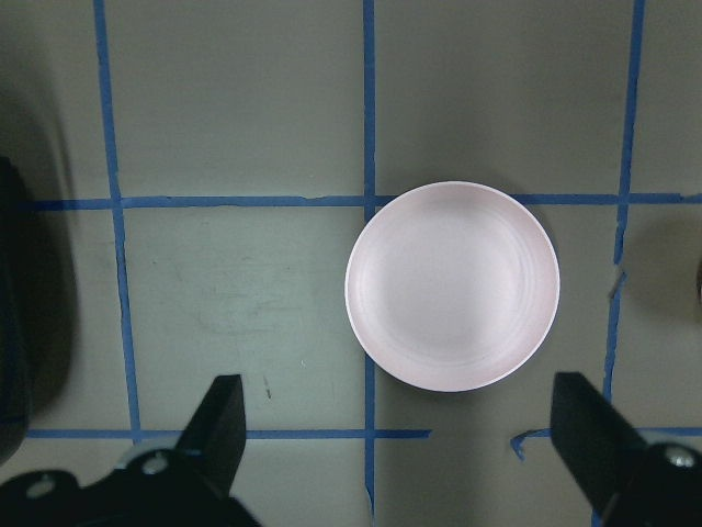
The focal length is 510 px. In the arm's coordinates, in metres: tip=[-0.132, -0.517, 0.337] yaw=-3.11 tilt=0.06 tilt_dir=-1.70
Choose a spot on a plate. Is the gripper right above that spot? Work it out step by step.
Plate: pixel (452, 290)
Going straight down, the gripper lands at: (377, 253)
Offset right in the image ≈ 0.072 m
Offset up in the image ≈ -0.038 m
Image right, in the arm's axes = (cos(yaw), sin(yaw)) = (cos(-3.11), sin(-3.11)) = (-1.000, -0.032)
Image up, in the arm's axes = (-sin(yaw), cos(yaw)) = (0.032, -1.000)
Move = offset right × image right + offset up × image up = 0.072 × (-1.000, -0.032) + (-0.038) × (0.032, -1.000) = (-0.073, 0.036) m
Target = tip + move = (-0.132, -0.517) + (-0.073, 0.036) = (-0.205, -0.481) m
Distance to move = √((-0.073)² + 0.036²) = 0.081 m
Lined up (within 0.02 m)? 0.081 ≥ 0.02, so no
